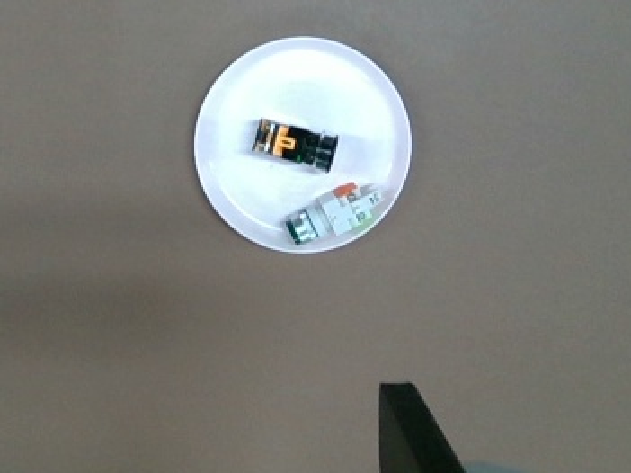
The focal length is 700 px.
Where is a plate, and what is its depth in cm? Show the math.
Pixel: (310, 83)
Edges: (302, 36), (302, 252)
Size in the image = 252 - 36 = 216 px
Physical size ~ 18.4 cm
Distance = focal length * physical size / size in the image = 700 * 18.4 / 216 = 59.6 cm
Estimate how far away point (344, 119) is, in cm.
60.2
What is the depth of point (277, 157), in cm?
57.7
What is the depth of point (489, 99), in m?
0.601
